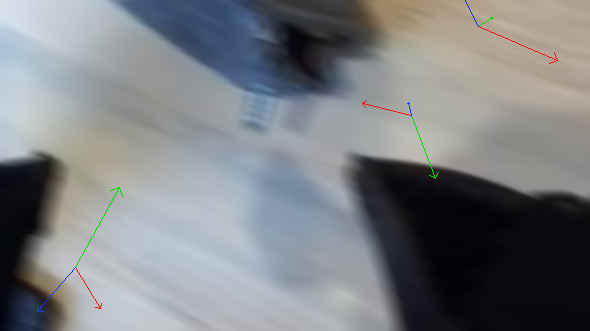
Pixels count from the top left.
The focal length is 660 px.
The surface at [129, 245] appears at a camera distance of 42 centimetres.
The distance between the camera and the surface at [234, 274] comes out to 40 centimetres.
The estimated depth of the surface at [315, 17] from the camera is 30 centimetres.
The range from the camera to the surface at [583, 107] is 34 centimetres.
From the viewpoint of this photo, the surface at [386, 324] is 38 centimetres away.
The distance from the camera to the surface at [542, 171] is 35 centimetres.
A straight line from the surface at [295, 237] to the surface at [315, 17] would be 14 centimetres long.
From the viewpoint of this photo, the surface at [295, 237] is 39 centimetres away.
